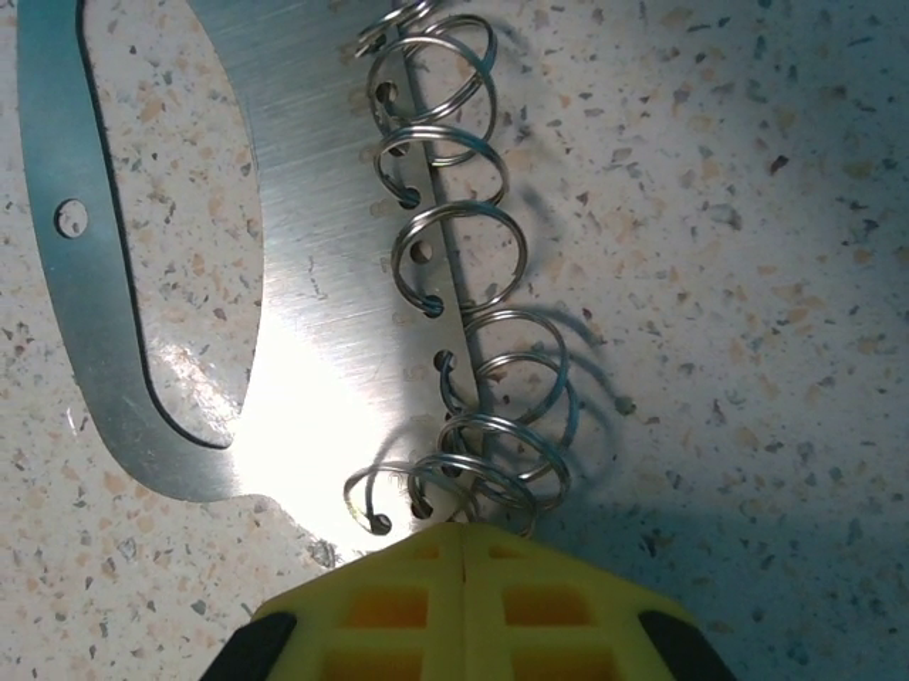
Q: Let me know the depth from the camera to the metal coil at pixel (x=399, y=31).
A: 103 mm.
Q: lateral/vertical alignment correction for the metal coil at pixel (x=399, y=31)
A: Shift 12 mm left and 79 mm up.
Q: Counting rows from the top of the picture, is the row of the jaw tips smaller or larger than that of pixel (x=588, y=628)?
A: The row number is smaller for the jaw tips.
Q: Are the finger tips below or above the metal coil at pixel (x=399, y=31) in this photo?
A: The finger tips appear below the metal coil at pixel (x=399, y=31) in the photo.
